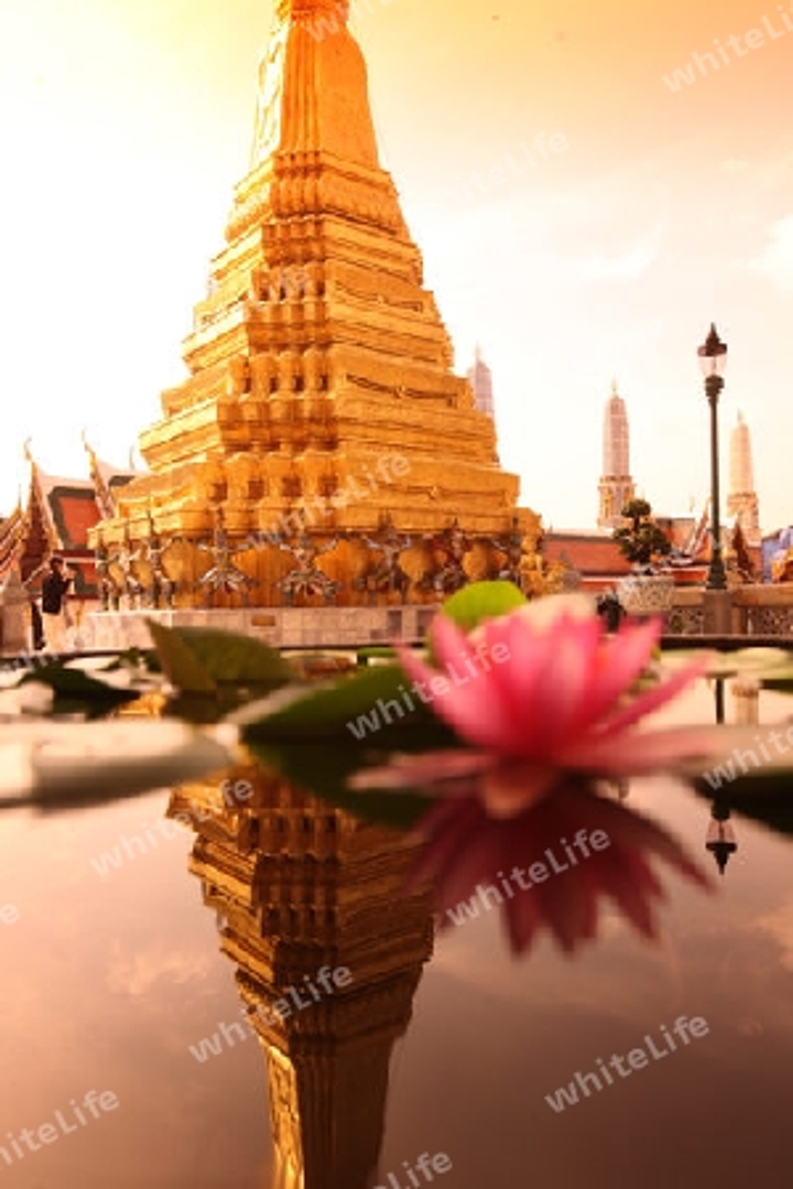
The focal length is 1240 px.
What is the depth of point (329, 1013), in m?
0.466
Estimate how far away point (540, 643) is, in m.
0.499
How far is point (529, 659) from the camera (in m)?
0.500
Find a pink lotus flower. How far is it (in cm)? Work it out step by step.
Position in the image: (543, 706)
Edges: (352, 780), (704, 669)
Size in the image = sqrt((704 - 352)**2 + (780 - 669)**2) = 369 px
Real size ~ 15.1 cm
Distance from the camera = focal length * real size / size in the image = 1240 * 15.1 / 369 = 50.7 cm
